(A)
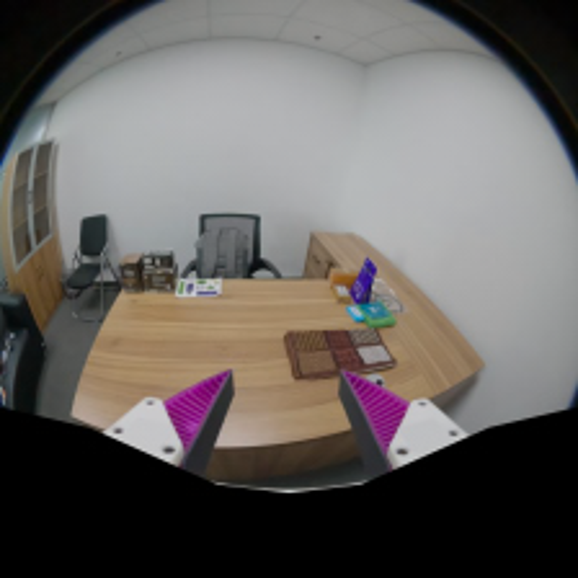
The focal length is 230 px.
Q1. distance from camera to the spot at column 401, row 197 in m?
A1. 1.350 m

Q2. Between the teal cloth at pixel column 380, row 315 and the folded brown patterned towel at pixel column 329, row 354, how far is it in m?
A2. 0.338 m

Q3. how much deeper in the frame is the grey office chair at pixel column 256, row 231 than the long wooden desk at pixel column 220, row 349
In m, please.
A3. 0.822 m

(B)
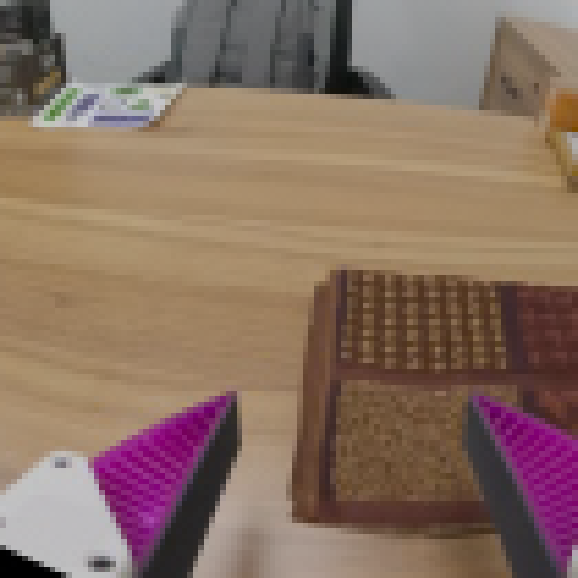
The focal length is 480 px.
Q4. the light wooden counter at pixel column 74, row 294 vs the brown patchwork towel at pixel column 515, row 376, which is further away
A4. the light wooden counter

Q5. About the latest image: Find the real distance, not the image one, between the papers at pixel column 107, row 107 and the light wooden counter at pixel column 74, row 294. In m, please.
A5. 0.345 m

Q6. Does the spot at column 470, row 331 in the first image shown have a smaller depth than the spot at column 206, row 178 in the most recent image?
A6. no

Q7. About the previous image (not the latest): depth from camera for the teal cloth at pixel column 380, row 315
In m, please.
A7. 0.877 m

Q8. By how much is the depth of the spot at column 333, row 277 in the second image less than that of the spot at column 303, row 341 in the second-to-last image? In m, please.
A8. 0.370 m

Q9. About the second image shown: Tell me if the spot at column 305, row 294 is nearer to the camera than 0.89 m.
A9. yes

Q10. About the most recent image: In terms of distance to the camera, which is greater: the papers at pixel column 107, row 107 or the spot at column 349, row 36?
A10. the spot at column 349, row 36

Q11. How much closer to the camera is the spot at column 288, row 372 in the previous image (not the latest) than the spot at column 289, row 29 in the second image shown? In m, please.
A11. 0.321 m

